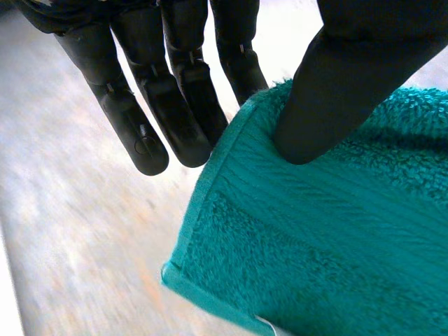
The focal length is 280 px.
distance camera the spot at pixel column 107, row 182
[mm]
~617 millimeters
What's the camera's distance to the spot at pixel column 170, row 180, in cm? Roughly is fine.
~60 centimeters
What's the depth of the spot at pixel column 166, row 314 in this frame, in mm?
~471 millimeters
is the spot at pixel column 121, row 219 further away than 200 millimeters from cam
Yes
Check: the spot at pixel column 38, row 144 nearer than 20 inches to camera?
No
